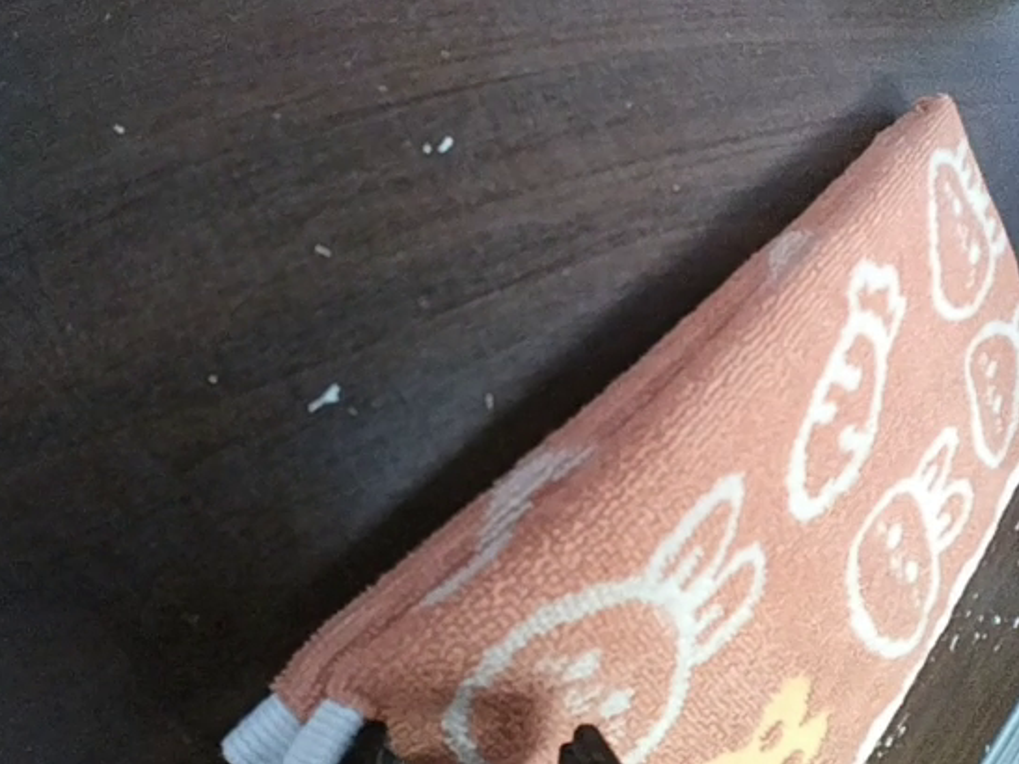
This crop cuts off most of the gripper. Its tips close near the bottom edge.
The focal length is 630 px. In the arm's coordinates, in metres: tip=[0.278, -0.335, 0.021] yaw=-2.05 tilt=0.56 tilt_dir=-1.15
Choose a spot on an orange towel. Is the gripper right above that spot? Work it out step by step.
Orange towel: at (744, 545)
Spot straight below the gripper: (479, 752)
Gap right in the image: about 0.051 m
Gap up in the image: about 0.031 m
Image right, in the arm's axes = (cos(yaw), sin(yaw)) = (cos(-2.05), sin(-2.05)) = (-0.461, -0.887)
Image up, in the arm's axes = (-sin(yaw), cos(yaw)) = (0.887, -0.461)
Move = gap right * image right + gap up * image up = 0.051 * (-0.461, -0.887) + 0.031 * (0.887, -0.461) = (0.004, -0.060) m
Target = tip + move = (0.278, -0.335) + (0.004, -0.060) = (0.282, -0.395) m
Length of the move = sqrt(0.004^2 + (-0.060)^2) = 0.060 m
Lined up (within 0.02 m)? 0.060 >= 0.02, so no
